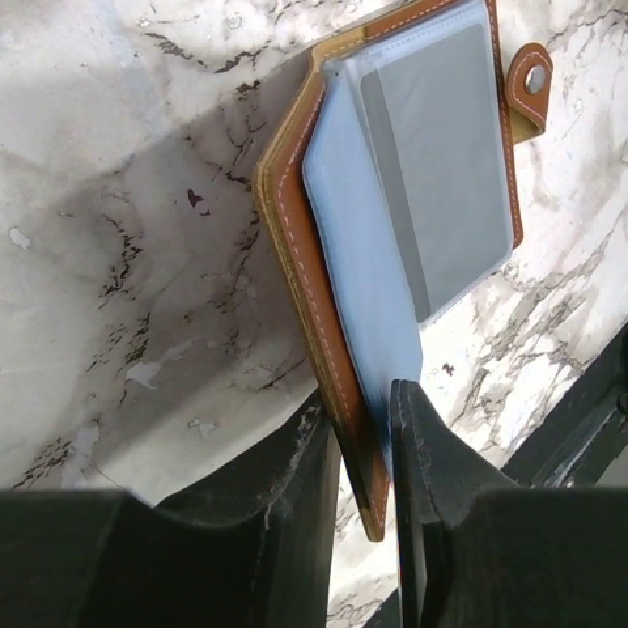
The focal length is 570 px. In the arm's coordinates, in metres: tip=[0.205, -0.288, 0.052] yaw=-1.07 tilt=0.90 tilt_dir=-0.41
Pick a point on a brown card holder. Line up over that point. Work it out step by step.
Brown card holder: pixel (525, 90)
Where the gripper would land: (281, 348)
Gap right in the image: about 0.091 m
Gap up in the image: about 0.076 m
Image right, in the arm's axes = (cos(yaw), sin(yaw)) = (cos(-1.07), sin(-1.07)) = (0.480, -0.877)
Image up, in the arm's axes = (-sin(yaw), cos(yaw)) = (0.877, 0.480)
Move = gap right * image right + gap up * image up = 0.091 * (0.480, -0.877) + 0.076 * (0.877, 0.480) = (0.110, -0.043) m
Goal = tip + move = (0.205, -0.288) + (0.110, -0.043) = (0.315, -0.331) m
Distance to move = sqrt(0.110^2 + (-0.043)^2) = 0.118 m
Lined up before moving (within 0.02 m)? 0.118 >= 0.02, so no
